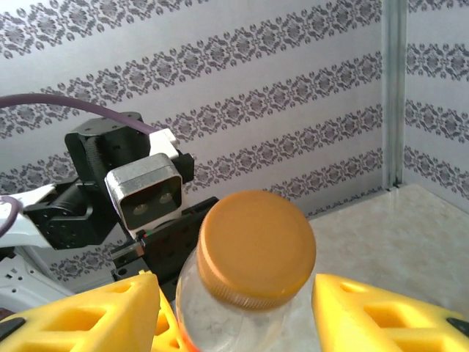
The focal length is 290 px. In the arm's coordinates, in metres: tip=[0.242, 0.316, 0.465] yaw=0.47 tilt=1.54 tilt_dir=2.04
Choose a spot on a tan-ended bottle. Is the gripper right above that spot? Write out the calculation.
Tan-ended bottle: pixel (253, 258)
Spot straight below the gripper: (236, 288)
Offset right in the picture ≈ 0.008 m
Offset up in the picture ≈ 0.004 m
Picture right, in the arm's axes = (cos(yaw), sin(yaw)) = (cos(0.47), sin(0.47)) = (0.892, 0.453)
Picture up, in the arm's axes = (-sin(yaw), cos(yaw)) = (-0.453, 0.892)
Move = offset right · picture right + offset up · picture up = 0.008 · (0.892, 0.453) + 0.004 · (-0.453, 0.892) = (0.005, 0.007) m
New position = tip + move = (0.242, 0.316) + (0.005, 0.007) = (0.247, 0.323) m
Length of the move = √(0.005² + 0.007²) = 0.009 m
Lined up (within 0.02 m)? 0.009 < 0.02, so yes
